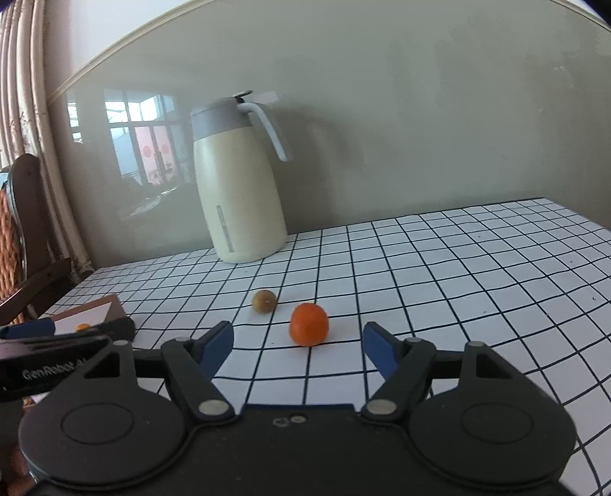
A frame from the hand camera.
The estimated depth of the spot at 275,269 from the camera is 42.0 centimeters.
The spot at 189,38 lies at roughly 43.1 centimeters from the camera.
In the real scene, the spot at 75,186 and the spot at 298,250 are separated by 65.8 centimeters, point to point.
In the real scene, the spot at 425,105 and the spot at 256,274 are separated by 43.4 centimeters, point to point.
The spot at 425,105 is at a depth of 44.5 centimeters.
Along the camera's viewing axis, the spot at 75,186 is 59.1 centimeters out.
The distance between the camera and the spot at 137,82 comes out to 47.6 centimeters.
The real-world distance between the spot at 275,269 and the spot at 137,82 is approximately 53.5 centimeters.
